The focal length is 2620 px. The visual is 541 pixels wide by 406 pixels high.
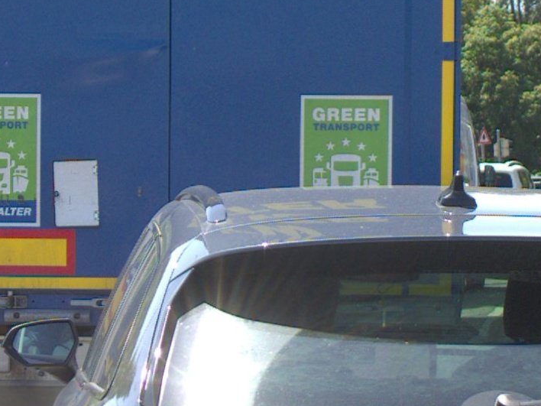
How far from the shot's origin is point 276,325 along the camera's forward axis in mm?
4688

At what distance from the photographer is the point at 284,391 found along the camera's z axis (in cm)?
440

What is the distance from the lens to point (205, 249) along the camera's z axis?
16.4ft

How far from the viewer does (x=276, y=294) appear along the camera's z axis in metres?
4.67

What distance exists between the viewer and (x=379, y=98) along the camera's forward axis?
37.6 ft

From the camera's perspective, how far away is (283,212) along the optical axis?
5.82 meters

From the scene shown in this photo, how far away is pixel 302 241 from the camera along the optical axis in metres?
5.07

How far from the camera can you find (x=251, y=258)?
4.85 metres

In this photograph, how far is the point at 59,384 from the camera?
23.4 feet
